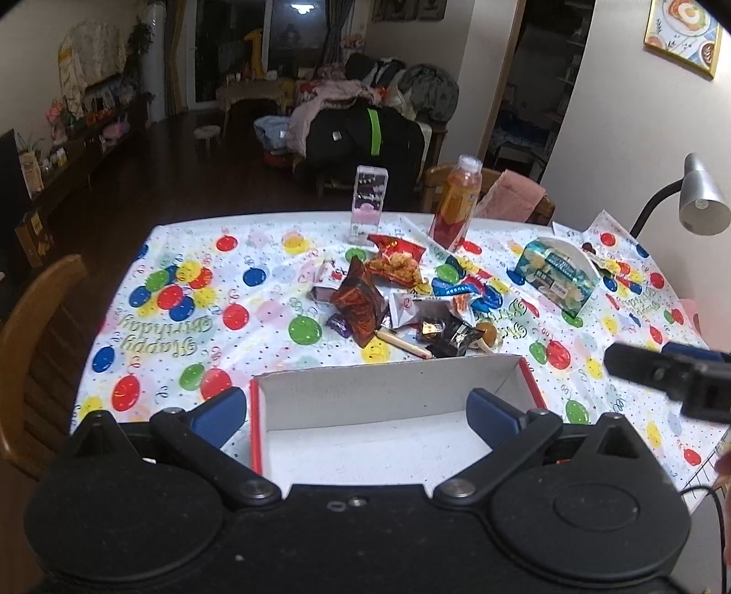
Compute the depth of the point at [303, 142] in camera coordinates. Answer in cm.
approximately 176cm
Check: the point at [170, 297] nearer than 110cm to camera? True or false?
true
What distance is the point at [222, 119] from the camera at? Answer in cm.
approximately 324cm
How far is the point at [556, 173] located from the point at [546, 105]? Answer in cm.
approximately 300cm
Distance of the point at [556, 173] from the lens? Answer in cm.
approximately 115cm
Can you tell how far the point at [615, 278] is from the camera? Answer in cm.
approximately 68cm
